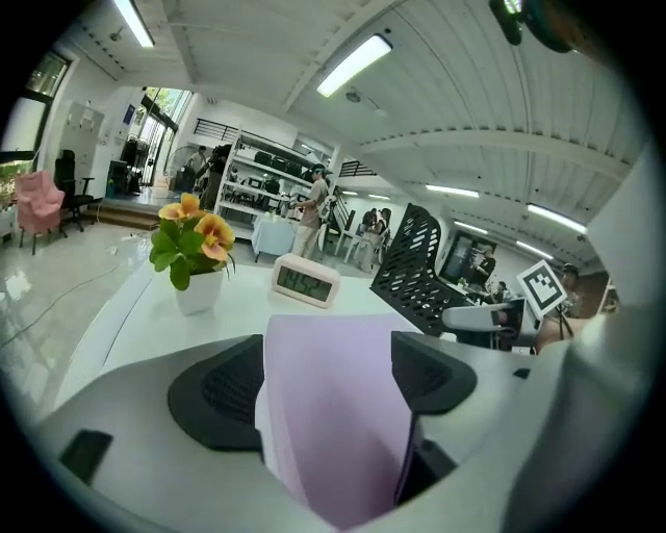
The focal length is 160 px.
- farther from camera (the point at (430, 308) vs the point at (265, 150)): the point at (265, 150)
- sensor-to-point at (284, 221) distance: 225cm
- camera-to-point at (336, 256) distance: 415cm
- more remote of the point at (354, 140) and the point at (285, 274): the point at (354, 140)
